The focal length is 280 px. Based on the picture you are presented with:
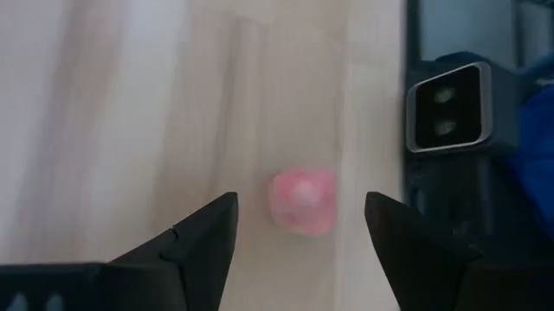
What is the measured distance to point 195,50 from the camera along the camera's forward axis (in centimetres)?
13.5

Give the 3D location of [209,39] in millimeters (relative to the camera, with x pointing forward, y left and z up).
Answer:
(138, 34, 59)

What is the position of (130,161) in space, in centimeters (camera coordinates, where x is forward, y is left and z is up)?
(11.9, 6.3, -0.2)

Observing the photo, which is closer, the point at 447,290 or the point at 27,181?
the point at 447,290

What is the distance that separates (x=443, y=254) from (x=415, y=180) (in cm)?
11.5

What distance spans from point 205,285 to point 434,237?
0.194 feet

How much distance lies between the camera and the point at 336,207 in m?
0.150

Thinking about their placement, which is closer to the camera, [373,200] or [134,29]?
[373,200]

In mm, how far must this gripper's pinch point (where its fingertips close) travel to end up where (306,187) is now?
12

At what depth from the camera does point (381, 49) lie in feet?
0.582

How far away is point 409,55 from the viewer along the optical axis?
7.29 inches

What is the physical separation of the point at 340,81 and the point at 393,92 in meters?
0.039

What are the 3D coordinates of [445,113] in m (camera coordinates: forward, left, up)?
(0.150, -0.090, 0.024)

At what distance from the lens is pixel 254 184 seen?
0.136 meters

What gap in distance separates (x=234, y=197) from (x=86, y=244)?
2.50 inches

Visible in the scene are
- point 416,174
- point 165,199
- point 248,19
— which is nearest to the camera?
point 165,199

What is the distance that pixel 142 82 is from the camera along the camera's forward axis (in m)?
0.125

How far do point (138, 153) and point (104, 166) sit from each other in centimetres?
1.4

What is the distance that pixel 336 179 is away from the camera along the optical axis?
0.501 feet

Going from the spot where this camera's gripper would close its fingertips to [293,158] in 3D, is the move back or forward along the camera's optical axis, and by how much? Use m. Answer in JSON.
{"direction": "forward", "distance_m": 0.036}

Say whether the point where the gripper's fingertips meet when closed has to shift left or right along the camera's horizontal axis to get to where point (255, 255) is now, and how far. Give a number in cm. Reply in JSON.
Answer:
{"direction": "left", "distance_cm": 2.1}

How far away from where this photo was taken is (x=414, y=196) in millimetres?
169

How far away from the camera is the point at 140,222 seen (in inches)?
4.61

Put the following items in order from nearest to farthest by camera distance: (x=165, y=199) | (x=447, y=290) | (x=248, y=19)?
1. (x=447, y=290)
2. (x=165, y=199)
3. (x=248, y=19)

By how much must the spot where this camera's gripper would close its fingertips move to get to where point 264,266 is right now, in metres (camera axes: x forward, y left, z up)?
(0.023, 0.017, -0.033)

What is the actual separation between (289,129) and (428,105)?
83 mm

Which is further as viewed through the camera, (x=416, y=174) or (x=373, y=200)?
(x=416, y=174)
